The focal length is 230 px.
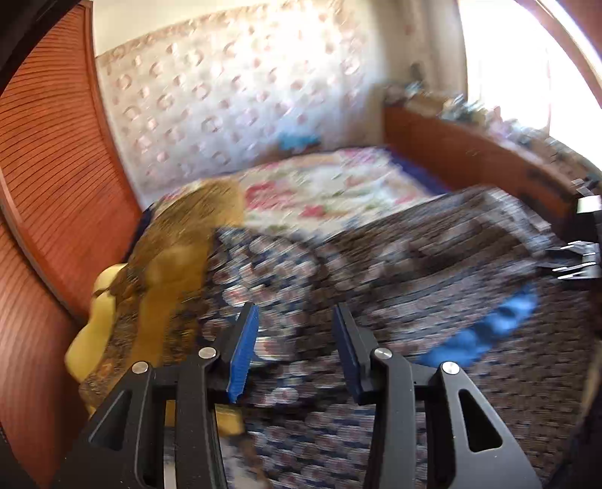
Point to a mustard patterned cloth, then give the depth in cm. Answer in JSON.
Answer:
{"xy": [169, 271], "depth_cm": 20.6}

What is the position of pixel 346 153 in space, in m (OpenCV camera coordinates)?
(0.309, -0.600, 1.290)

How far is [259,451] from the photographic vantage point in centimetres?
13.1

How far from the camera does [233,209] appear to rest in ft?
0.858

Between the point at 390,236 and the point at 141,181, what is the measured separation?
6.856 ft

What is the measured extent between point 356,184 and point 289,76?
1227 mm

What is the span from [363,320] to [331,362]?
47 mm

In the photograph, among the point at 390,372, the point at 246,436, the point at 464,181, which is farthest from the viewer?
the point at 464,181

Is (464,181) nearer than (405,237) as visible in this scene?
No

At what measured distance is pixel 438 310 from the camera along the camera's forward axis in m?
0.193

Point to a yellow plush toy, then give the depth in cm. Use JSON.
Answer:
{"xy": [102, 301], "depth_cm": 30.9}

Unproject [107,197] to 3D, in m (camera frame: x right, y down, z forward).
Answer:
(-0.771, -0.230, 0.704)

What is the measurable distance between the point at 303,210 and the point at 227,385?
0.835 metres

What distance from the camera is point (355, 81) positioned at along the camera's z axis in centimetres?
153.8

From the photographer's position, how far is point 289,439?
5.37 inches

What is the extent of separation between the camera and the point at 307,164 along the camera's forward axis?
1206 mm

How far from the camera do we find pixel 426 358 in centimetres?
15.9

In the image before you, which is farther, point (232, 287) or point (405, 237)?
point (405, 237)

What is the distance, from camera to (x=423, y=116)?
1336 mm

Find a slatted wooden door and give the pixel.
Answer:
(57, 169)
